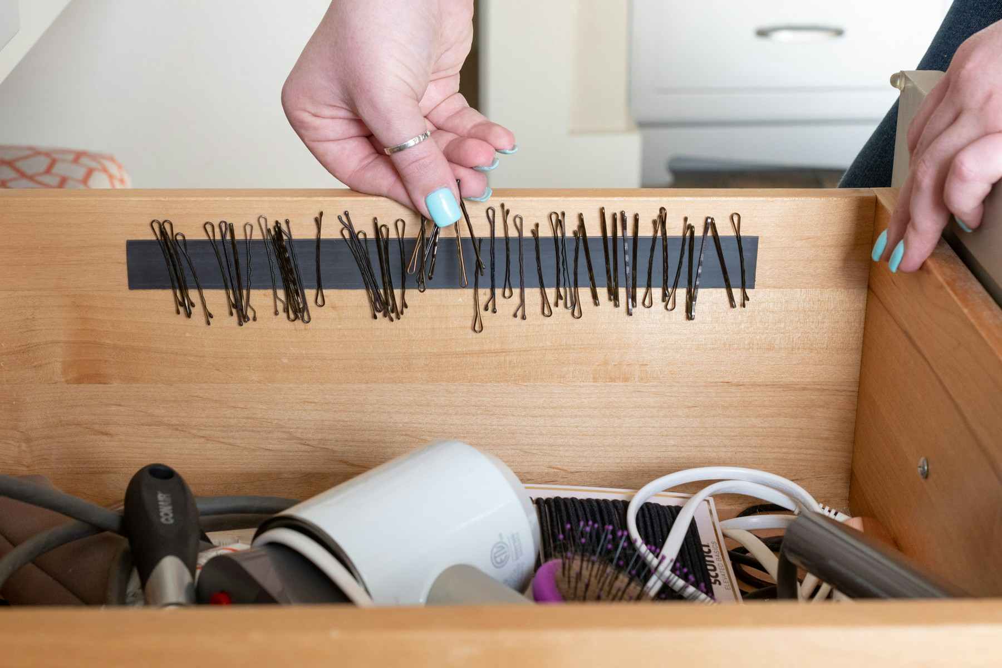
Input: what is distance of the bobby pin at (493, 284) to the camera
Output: About 0.63 m.
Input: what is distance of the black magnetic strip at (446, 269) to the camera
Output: About 0.63 m.
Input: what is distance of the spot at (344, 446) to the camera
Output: About 0.65 m.
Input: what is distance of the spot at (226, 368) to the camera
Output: About 0.64 m.
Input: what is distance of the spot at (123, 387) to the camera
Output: About 0.65 m.
